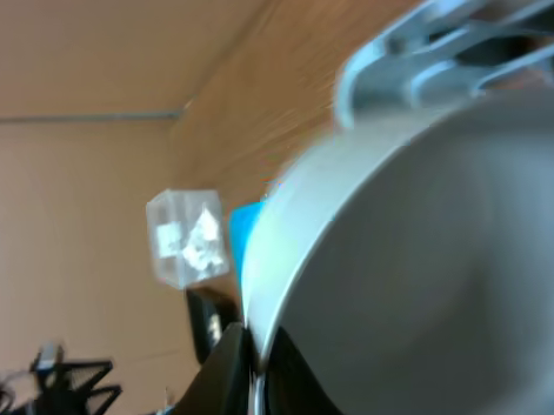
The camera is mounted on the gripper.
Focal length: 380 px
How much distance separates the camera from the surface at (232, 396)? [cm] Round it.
6
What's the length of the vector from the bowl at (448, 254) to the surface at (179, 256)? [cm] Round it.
63
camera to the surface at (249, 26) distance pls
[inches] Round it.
20
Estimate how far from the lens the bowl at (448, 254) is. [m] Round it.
0.14
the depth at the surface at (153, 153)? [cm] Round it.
102
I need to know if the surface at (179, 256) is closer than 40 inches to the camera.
Yes
